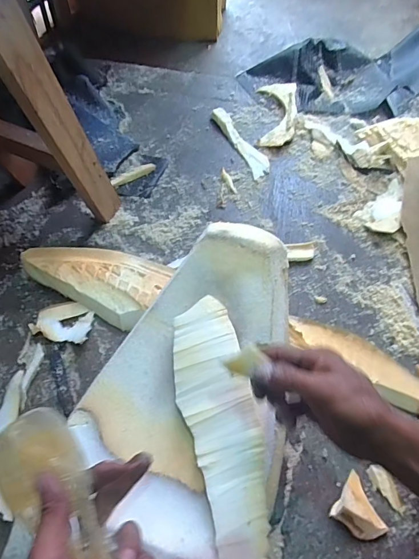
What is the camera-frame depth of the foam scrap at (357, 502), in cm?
52.0
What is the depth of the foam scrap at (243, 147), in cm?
89.9
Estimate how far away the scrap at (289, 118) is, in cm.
93.7
